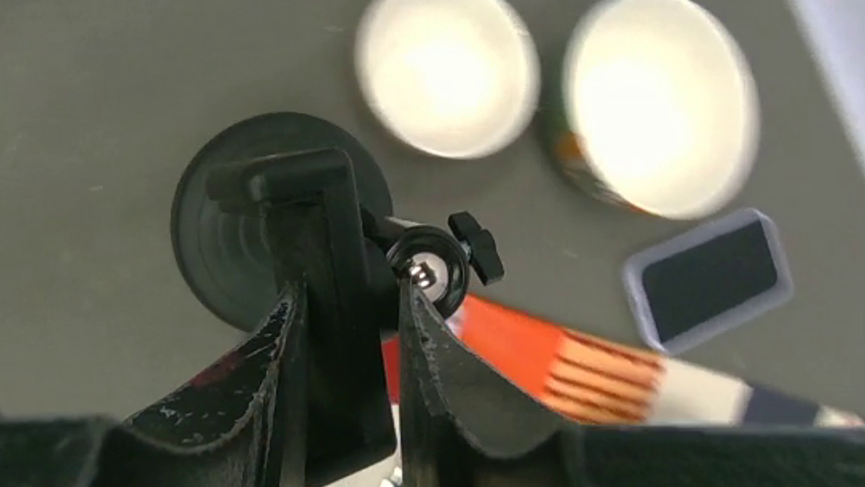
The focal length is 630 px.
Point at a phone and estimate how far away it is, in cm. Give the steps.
Pixel: (696, 286)
Endpoints: (687, 232), (729, 328)
Size in the image = sqrt((729 - 687)^2 + (328 - 232)^2) = 105 px
Real size ≈ 8.8 cm
Depth = focal length * real size / size in the image = 630 * 8.8 / 105 = 52.8 cm
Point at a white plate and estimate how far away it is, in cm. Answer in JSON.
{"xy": [444, 51], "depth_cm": 42.7}
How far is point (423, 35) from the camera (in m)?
0.420
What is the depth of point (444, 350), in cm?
10.2
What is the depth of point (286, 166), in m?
0.126
